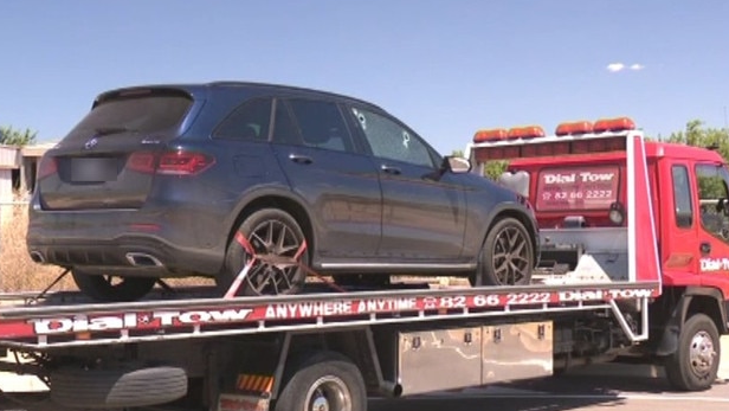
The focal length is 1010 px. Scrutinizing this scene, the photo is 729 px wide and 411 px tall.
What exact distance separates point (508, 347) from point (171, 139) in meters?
3.67

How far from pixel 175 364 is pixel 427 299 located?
2064mm

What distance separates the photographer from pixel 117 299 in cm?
751

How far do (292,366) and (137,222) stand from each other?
1.49 meters

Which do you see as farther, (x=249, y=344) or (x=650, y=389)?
(x=650, y=389)

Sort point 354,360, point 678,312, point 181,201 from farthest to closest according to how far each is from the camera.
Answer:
point 678,312
point 354,360
point 181,201

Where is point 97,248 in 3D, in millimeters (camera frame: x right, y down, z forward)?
(-1675, 267, 6359)

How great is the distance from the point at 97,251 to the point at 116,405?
105 centimetres

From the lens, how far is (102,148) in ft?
21.6

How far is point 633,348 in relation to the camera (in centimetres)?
1066

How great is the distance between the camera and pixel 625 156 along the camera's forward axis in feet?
34.2

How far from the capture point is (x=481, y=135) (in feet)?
37.4

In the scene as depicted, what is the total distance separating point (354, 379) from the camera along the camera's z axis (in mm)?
7192

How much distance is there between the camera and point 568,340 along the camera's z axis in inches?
378

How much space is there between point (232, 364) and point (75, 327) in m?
1.69

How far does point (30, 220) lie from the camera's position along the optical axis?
22.7ft

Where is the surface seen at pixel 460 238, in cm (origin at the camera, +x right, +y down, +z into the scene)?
(79, 27, 828)

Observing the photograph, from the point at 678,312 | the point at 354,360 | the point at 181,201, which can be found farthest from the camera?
the point at 678,312

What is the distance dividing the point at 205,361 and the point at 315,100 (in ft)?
6.92

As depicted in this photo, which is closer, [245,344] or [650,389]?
[245,344]

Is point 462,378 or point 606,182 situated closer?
point 462,378

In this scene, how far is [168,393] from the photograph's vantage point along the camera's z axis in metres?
6.05

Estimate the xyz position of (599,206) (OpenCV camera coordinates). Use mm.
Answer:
(2504, 13, 10777)
